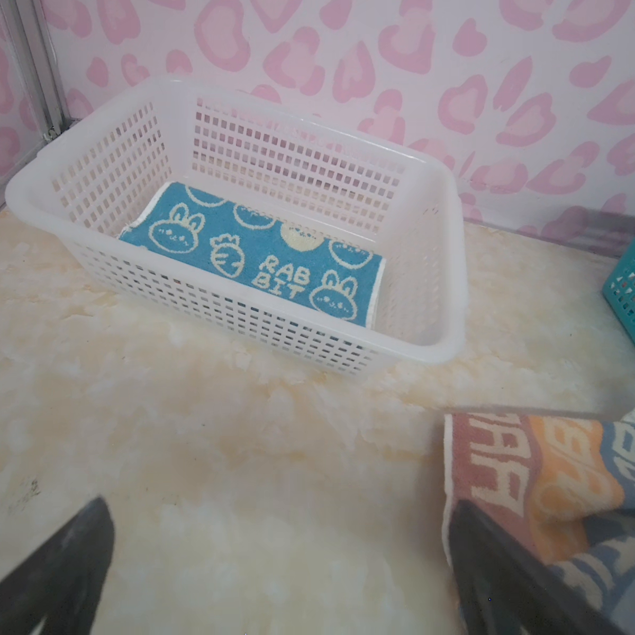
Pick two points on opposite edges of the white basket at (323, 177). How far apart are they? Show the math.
Real size ≈ 35.2 cm
Edges: (51, 143), (467, 295)
Size in pixels = √((467 − 51)² + (295 − 143)²) = 443 px
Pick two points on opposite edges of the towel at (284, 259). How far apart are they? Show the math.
Real size ≈ 25.8 cm
Edges: (145, 209), (377, 293)
Size in pixels = √((377 − 145)² + (293 − 209)²) = 247 px
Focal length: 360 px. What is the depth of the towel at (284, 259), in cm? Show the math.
Distance = focal length × real size / size in pixels = 360 × 25.8 / 247 = 37.6 cm
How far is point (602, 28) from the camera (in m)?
0.382
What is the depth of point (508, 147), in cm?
48.0
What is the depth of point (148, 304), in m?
0.347
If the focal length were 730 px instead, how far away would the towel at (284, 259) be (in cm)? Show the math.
Distance = focal length × real size / size in pixels = 730 × 25.8 / 247 = 76.3 cm
